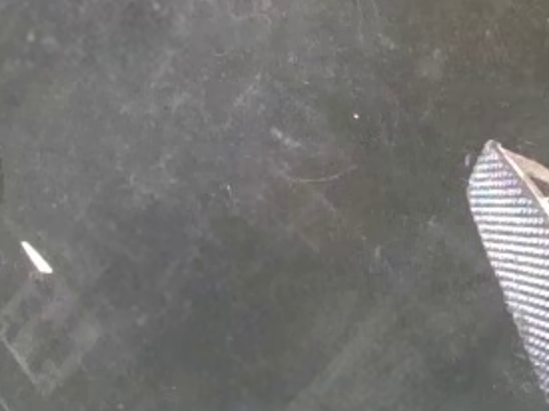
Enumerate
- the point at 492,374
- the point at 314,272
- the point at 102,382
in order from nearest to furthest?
the point at 492,374
the point at 314,272
the point at 102,382

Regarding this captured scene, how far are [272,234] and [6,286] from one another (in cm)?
14.0

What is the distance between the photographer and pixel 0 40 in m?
0.328

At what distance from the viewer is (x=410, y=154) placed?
0.265 metres

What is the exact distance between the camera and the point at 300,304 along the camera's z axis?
0.272 meters

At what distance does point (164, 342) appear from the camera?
0.286 meters

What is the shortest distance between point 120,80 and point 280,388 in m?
0.159

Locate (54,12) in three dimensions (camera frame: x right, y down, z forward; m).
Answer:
(-0.113, -0.099, 0.319)

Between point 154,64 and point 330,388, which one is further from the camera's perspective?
point 154,64

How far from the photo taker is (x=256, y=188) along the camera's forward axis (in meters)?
0.281

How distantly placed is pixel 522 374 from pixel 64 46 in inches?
9.80

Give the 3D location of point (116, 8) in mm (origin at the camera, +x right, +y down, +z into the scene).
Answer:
(-77, -97, 309)

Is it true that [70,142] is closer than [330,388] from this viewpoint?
No

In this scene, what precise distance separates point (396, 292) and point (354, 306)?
17mm

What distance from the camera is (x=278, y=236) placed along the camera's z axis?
277 millimetres

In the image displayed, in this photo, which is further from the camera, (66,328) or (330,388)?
(66,328)

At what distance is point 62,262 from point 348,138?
0.147 m

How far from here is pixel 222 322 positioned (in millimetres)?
280

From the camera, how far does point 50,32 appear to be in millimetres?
319

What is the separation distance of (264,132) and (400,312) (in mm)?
92

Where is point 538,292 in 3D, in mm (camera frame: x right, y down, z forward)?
(41, 14, 108)

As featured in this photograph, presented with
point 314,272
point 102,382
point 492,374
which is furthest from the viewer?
point 102,382

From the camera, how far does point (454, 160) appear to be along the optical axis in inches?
10.25
